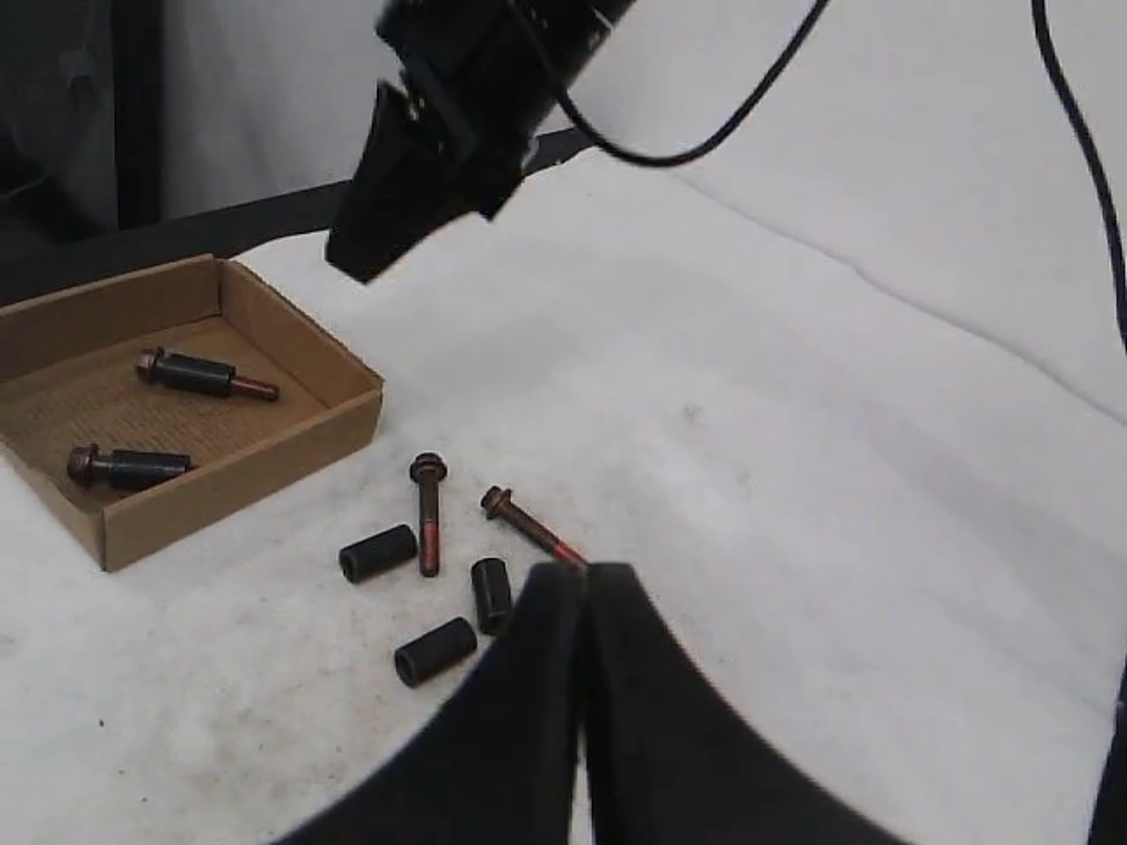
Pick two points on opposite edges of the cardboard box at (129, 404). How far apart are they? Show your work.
Real span: about 16.8 cm
Endpoints: (12, 463), (305, 317)
Span in the image = sqrt((305 - 12)^2 + (463 - 317)^2) = 327 px
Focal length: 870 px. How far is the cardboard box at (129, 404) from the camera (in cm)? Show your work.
Distance from the camera = focal length * real span / span in the image = 870 * 16.8 / 327 = 44.7 cm
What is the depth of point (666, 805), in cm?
6.5
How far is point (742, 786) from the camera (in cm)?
6.8
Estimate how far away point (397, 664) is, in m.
0.384
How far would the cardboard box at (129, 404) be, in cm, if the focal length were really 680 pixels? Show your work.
Distance from the camera = focal length * real span / span in the image = 680 * 16.8 / 327 = 34.9 cm
